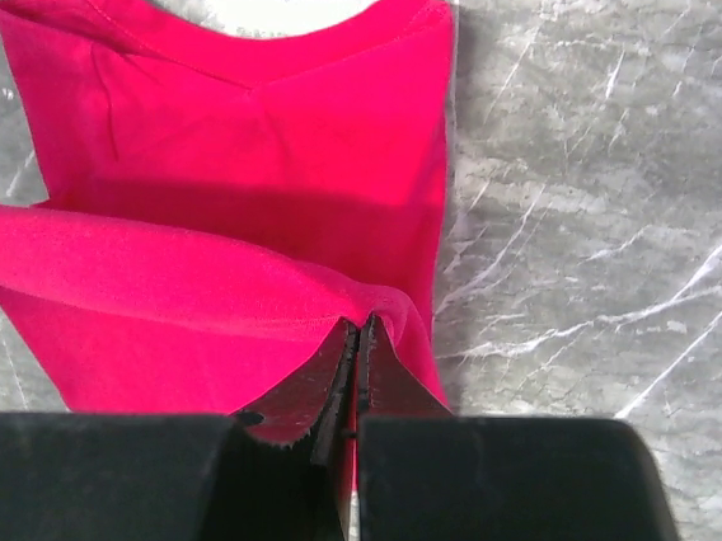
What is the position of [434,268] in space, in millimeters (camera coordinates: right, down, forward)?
(36, -1, 248)

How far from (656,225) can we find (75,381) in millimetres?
343

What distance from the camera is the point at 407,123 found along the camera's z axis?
22.1 centimetres

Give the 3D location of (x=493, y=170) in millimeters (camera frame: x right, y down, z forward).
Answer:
(61, -45, 225)

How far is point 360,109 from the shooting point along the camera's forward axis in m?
0.226

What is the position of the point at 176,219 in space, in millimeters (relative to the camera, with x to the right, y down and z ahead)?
(-103, -29, 280)

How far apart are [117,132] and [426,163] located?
0.172 metres

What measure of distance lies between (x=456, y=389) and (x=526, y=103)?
15.3cm

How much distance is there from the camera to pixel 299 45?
228 mm

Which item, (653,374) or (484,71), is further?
(653,374)

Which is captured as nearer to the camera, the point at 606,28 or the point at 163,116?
the point at 606,28

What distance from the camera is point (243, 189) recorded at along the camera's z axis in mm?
262

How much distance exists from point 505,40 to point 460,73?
0.022 meters

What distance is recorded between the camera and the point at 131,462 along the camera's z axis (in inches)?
1.28

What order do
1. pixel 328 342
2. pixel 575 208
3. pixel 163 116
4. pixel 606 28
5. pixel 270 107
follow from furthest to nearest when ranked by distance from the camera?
pixel 163 116 > pixel 270 107 > pixel 575 208 > pixel 606 28 > pixel 328 342

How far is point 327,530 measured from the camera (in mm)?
70

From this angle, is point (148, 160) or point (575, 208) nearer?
point (575, 208)

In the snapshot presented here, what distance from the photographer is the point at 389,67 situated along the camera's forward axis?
0.213 meters

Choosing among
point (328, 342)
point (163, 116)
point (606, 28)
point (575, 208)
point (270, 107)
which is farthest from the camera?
point (163, 116)

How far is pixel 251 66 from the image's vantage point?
23.8 centimetres

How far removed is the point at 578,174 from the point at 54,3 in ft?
0.887

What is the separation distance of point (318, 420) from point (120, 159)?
0.257m

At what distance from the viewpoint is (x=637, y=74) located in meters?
0.193
